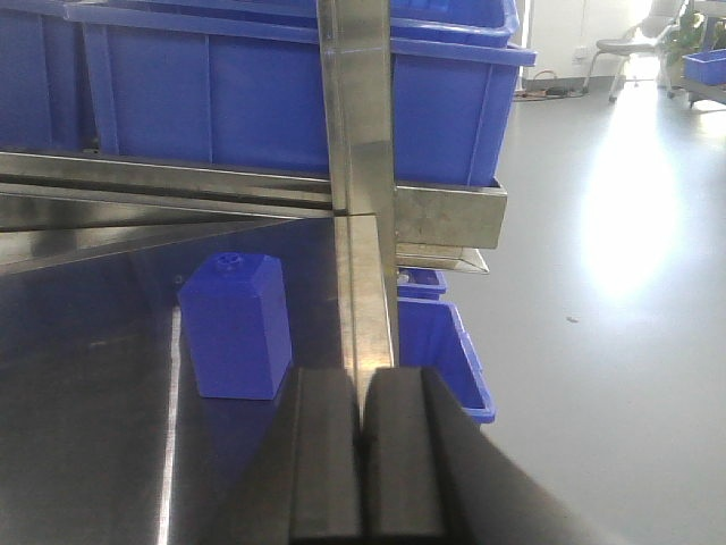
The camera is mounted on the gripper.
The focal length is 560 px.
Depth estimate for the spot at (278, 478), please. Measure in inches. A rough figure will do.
3 in.
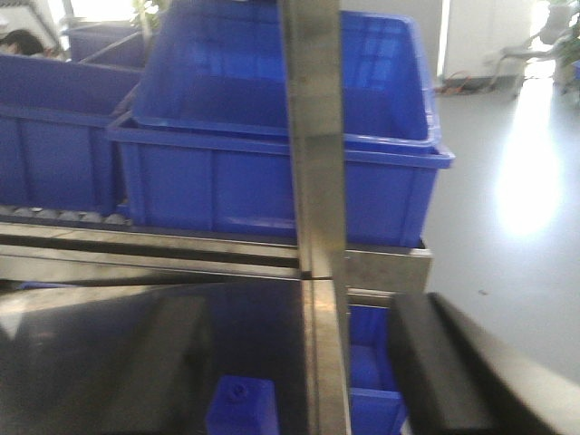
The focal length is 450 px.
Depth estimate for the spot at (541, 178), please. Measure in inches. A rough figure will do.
110 in.
